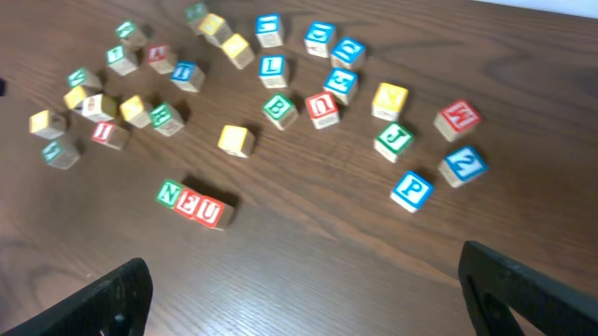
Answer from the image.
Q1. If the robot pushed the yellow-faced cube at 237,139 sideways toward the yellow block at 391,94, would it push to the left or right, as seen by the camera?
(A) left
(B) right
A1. B

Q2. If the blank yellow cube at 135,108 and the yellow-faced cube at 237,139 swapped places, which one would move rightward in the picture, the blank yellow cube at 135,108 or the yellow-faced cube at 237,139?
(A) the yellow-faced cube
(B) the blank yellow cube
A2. B

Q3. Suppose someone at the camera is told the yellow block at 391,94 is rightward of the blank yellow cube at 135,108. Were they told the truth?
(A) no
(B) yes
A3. B

